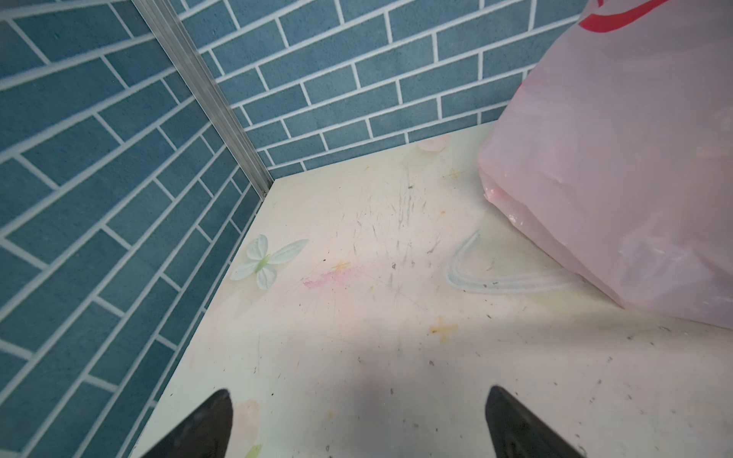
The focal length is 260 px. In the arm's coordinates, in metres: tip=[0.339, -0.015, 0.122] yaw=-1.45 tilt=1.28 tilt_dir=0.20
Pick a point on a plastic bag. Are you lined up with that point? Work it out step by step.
Plastic bag: pixel (614, 179)
Where the gripper would land, going straight down: (406, 455)
Gap right in the image ~ 0.157 m
Gap up in the image ~ 0.105 m
Image right, in the arm's axes = (cos(yaw), sin(yaw)) = (cos(-1.45), sin(-1.45)) = (0.121, -0.993)
Image up, in the arm's axes = (-sin(yaw), cos(yaw)) = (0.993, 0.121)
Move = gap right * image right + gap up * image up = 0.157 * (0.121, -0.993) + 0.105 * (0.993, 0.121) = (0.123, -0.143) m
Goal = tip + move = (0.339, -0.015) + (0.123, -0.143) = (0.462, -0.158) m
Length of the move = sqrt(0.123**2 + (-0.143)**2) = 0.189 m
Lined up (within 0.02 m)? 0.189 >= 0.02, so no
